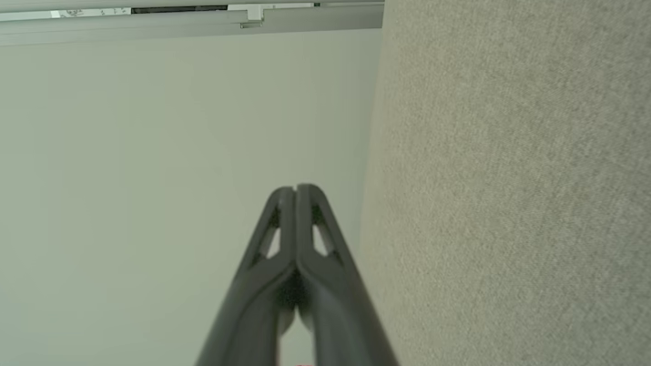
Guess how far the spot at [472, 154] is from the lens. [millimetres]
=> Its depth is about 258 millimetres.
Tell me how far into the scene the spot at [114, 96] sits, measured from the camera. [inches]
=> Roughly 29.0 inches.
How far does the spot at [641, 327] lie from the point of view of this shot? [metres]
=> 0.166 metres or so.
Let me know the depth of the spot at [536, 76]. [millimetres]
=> It's 203 millimetres away.
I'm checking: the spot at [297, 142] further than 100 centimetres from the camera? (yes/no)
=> no
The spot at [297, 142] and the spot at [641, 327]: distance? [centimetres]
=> The distance is about 71.6 centimetres.
